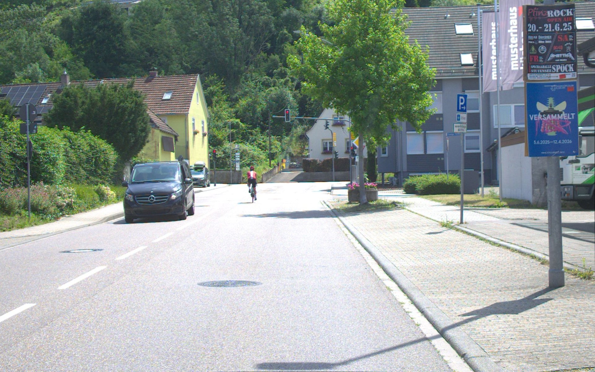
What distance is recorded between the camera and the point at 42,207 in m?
33.5

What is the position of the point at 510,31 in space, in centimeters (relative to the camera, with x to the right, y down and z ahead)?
(720, -501, 3557)

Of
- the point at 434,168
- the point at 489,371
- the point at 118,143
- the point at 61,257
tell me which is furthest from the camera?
the point at 434,168

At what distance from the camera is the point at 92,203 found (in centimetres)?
3888

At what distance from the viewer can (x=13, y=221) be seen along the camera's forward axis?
2921 cm

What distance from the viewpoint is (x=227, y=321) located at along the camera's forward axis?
1066 cm

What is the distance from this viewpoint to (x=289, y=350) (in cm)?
897

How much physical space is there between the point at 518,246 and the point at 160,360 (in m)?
10.5

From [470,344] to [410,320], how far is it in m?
1.77

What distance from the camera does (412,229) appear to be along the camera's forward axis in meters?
24.8

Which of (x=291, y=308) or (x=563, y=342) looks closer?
(x=563, y=342)

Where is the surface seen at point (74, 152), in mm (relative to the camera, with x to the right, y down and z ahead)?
(-8863, -1177, 42571)

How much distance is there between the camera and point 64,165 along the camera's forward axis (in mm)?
38144

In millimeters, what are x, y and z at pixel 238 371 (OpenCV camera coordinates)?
(-429, 1421, 8026)

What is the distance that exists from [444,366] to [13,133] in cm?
2595

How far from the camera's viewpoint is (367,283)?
14265mm

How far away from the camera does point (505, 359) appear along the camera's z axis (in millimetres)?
8449

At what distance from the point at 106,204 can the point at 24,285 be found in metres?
28.8

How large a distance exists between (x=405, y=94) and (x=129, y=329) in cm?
2810

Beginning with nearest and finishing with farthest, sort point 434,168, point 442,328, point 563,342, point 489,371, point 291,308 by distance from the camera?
point 489,371 < point 563,342 < point 442,328 < point 291,308 < point 434,168

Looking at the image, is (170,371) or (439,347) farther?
(439,347)

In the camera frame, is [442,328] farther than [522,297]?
No

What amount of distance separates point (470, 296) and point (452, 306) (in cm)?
91
